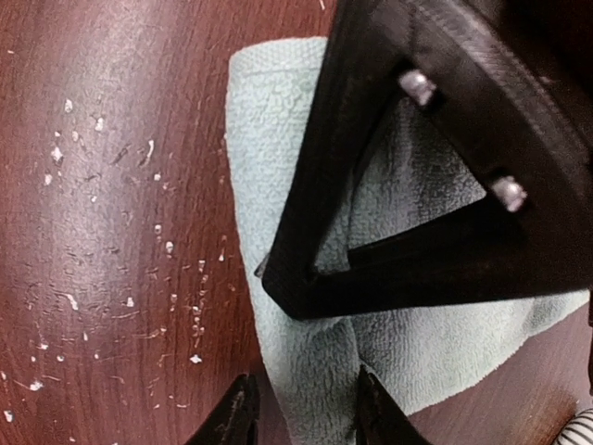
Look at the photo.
Q1. How much distance separates the camera from the spot at pixel (457, 191)?
[A] 0.100m
[B] 0.202m
A1. A

Q2. Depth-wise, the spot at pixel (429, 249) or the spot at pixel (141, 144): which comes first?
[A] the spot at pixel (141, 144)
[B] the spot at pixel (429, 249)
A2. B

Q3. From where this photo was taken, how far away is the spot at pixel (83, 213)?
[A] 0.051m
[B] 0.126m
[C] 0.080m
[D] 0.198m
A3. C

Q4. What is the distance between the camera and the spot at pixel (256, 183)?
[A] 0.155m
[B] 0.018m
[C] 0.036m
[D] 0.075m
A4. D

Q5. How far away does the spot at pixel (303, 346) sit from the point where this was shot?
[A] 0.050m
[B] 0.081m
A5. B

